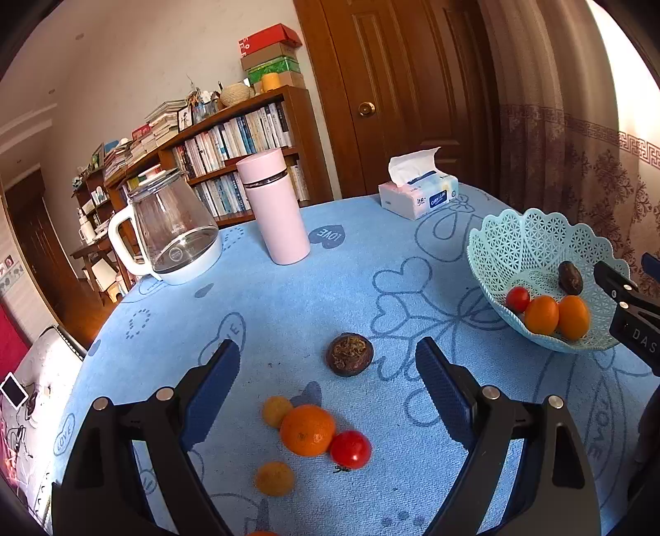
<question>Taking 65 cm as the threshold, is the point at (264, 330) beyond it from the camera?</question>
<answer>no</answer>
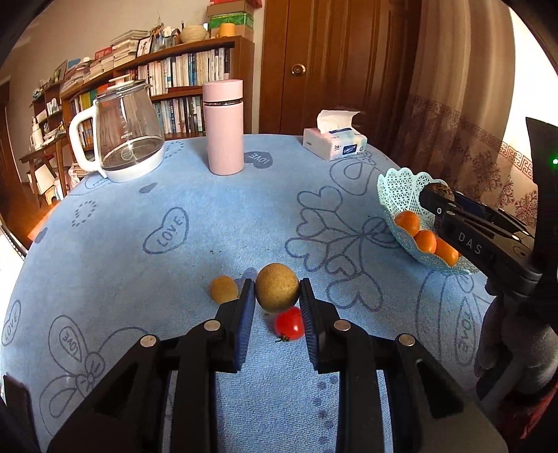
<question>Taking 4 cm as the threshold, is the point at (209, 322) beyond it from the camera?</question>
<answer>yes</answer>
